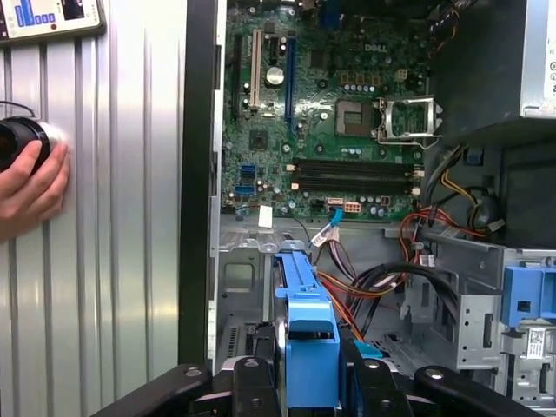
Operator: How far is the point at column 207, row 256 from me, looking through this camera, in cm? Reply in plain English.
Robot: Looks like 24.5 cm.
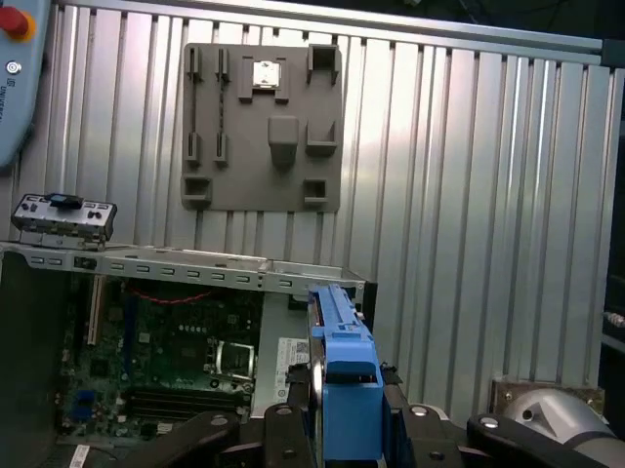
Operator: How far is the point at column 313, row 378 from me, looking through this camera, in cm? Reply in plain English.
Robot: Looks like 14.2 cm.
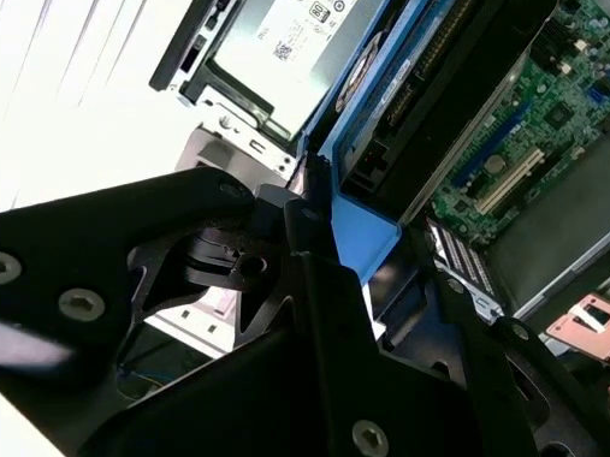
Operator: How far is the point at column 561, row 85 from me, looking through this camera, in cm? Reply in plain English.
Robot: Looks like 44.2 cm.
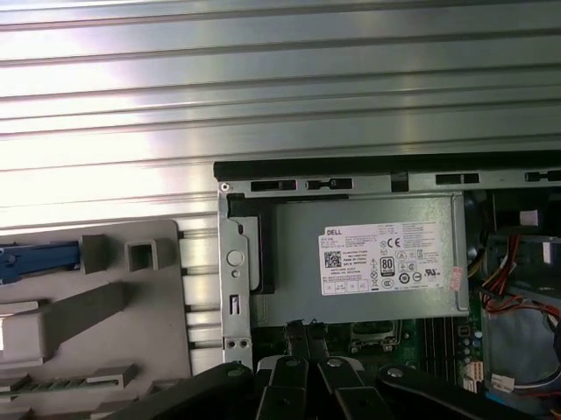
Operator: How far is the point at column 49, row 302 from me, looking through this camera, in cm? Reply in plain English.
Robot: Looks like 35.7 cm.
